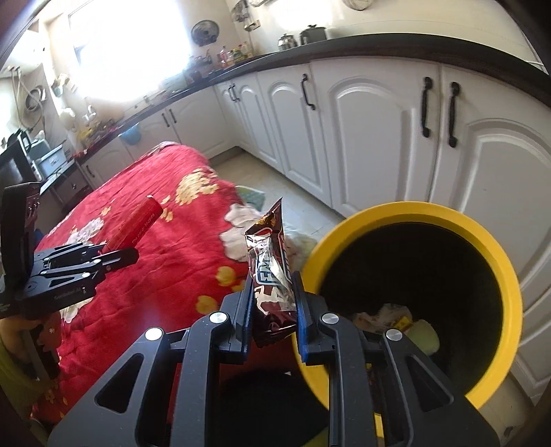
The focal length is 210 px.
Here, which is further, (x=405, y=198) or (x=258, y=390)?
(x=405, y=198)

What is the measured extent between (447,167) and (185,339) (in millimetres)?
491

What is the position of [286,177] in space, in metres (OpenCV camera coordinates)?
(0.077, -0.301, 1.294)

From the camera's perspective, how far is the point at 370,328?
1.003ft

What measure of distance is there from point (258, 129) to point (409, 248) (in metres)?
1.119

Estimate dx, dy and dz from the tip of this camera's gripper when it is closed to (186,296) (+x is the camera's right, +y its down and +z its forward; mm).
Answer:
(-80, 27, 42)

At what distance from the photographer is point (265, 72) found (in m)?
0.713

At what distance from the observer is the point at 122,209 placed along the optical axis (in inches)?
13.36

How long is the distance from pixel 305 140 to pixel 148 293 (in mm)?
770

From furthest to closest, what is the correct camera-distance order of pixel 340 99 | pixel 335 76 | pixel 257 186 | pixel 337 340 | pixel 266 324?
1. pixel 257 186
2. pixel 340 99
3. pixel 335 76
4. pixel 266 324
5. pixel 337 340

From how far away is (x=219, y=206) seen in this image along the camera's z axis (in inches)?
9.56

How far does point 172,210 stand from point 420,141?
491 millimetres

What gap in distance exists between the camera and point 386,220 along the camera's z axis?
24.9cm

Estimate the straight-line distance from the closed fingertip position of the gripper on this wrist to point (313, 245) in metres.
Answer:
0.126

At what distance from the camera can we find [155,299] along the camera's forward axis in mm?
174

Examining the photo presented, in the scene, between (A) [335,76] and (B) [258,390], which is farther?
(A) [335,76]

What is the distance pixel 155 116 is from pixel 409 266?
1.783 m

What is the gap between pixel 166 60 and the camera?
141.1 cm

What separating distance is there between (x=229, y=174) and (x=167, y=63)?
56.78 inches

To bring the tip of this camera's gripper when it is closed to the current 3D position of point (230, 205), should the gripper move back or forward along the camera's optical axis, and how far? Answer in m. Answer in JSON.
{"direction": "forward", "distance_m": 0.117}

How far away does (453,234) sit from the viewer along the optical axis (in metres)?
0.206

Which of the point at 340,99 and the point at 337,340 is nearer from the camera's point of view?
the point at 337,340

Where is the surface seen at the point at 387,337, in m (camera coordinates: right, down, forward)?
(0.045, 0.044, 0.065)

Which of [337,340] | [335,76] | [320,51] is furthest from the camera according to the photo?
[335,76]

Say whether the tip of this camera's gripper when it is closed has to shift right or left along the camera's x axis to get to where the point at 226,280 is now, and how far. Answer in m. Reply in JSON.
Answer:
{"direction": "left", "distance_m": 0.043}

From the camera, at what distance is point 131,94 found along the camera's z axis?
1.437 metres

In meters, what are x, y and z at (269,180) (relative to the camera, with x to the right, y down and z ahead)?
(-0.027, -0.291, 1.330)
